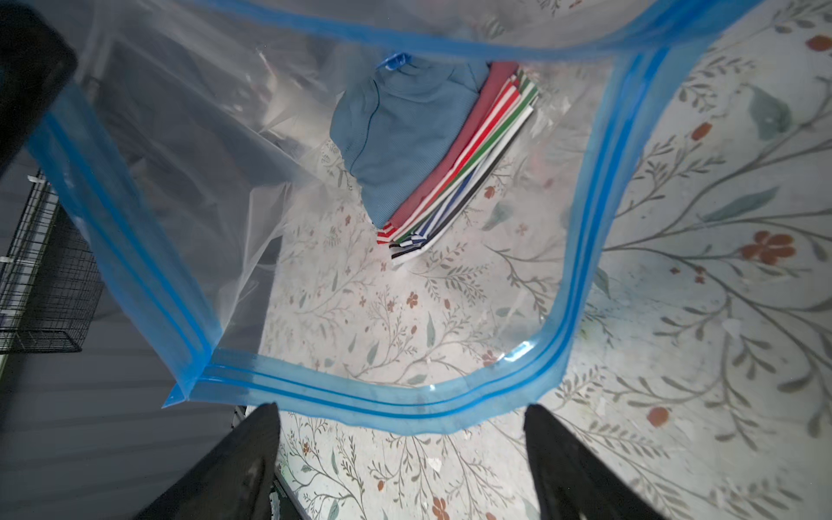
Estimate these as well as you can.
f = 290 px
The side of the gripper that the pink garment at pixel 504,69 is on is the right.
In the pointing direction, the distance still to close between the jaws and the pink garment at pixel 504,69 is 0.221m.
